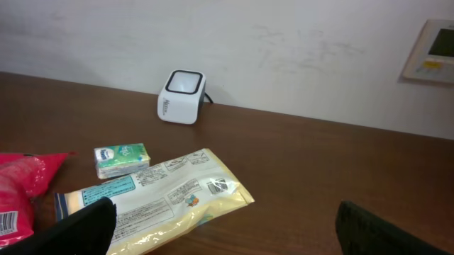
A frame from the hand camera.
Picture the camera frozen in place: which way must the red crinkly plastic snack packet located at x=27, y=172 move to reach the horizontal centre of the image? right
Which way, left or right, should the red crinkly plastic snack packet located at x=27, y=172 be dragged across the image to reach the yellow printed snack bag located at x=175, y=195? right
